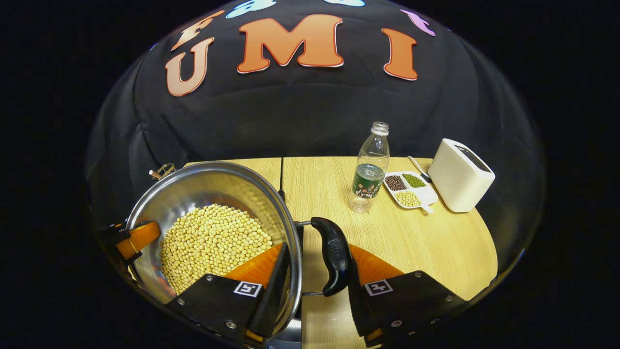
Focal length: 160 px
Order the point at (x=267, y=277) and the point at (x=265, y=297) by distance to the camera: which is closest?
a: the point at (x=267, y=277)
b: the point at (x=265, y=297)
b
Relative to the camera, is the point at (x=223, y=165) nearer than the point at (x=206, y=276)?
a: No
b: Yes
a
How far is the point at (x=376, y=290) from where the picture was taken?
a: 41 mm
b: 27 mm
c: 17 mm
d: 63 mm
d
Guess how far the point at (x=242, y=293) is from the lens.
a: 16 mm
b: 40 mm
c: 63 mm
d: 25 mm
c
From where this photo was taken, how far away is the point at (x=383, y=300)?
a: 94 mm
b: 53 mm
b
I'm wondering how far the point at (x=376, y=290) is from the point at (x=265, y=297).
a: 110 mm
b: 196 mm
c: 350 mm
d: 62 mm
d
